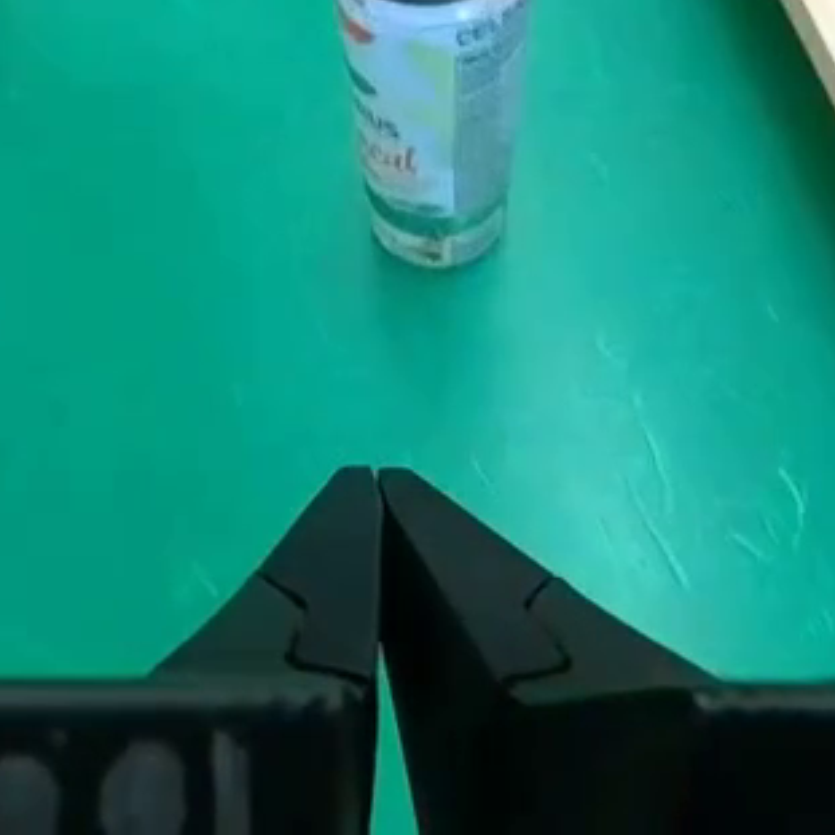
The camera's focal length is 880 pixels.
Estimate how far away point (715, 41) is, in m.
0.39
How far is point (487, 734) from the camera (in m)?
0.06
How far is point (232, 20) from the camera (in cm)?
43.5
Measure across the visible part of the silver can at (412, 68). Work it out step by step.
Physical size ~ 5.2 cm
Endpoints: (347, 68), (522, 68)
Size in the image = 522 - 347 = 175 px
